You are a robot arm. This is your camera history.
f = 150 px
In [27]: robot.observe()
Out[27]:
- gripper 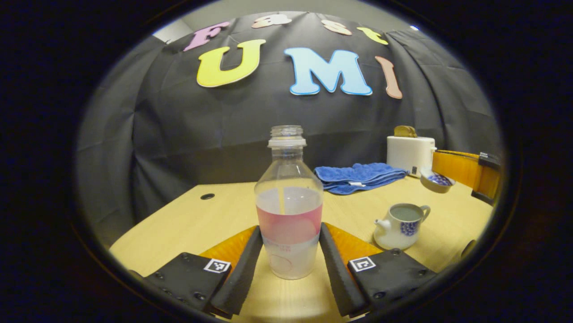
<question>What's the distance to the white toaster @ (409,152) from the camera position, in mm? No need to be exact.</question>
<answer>The white toaster @ (409,152) sits about 392 millimetres away.</answer>
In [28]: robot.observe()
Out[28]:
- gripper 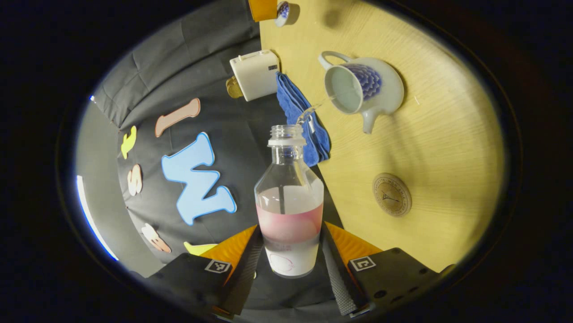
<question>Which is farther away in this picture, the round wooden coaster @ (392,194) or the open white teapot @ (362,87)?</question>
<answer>the round wooden coaster</answer>
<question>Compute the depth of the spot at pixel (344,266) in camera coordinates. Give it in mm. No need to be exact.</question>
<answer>The depth is 61 millimetres.</answer>
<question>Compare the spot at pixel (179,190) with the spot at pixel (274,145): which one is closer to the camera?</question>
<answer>The spot at pixel (274,145).</answer>
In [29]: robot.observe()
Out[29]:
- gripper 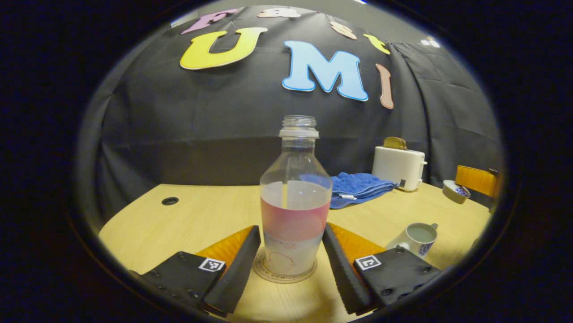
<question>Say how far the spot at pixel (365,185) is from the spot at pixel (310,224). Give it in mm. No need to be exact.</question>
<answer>Estimated: 357 millimetres.</answer>
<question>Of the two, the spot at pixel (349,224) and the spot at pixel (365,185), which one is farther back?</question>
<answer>My answer is the spot at pixel (365,185).</answer>
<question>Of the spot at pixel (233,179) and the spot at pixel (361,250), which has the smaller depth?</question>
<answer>It looks like the spot at pixel (361,250) is nearer.</answer>
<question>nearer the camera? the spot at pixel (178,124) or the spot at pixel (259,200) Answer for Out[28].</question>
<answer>The spot at pixel (259,200), I think.</answer>
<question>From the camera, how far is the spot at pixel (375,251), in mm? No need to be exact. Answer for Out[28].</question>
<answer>Its depth is about 68 millimetres.</answer>
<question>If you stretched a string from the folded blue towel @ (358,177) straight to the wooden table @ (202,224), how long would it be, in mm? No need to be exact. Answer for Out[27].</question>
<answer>Close to 476 millimetres.</answer>
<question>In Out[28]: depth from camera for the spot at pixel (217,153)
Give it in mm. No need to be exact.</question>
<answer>The camera is 497 millimetres from the spot at pixel (217,153).</answer>
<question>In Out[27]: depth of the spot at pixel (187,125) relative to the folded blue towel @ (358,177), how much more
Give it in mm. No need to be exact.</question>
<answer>71 millimetres more distance.</answer>
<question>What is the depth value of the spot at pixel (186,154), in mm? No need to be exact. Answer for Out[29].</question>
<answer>The depth is 387 millimetres.</answer>
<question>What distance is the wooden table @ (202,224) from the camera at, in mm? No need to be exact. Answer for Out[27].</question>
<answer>The depth is 275 millimetres.</answer>
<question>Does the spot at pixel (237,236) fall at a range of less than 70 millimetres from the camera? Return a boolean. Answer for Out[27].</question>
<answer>false</answer>
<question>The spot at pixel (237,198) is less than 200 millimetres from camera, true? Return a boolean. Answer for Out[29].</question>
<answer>false</answer>
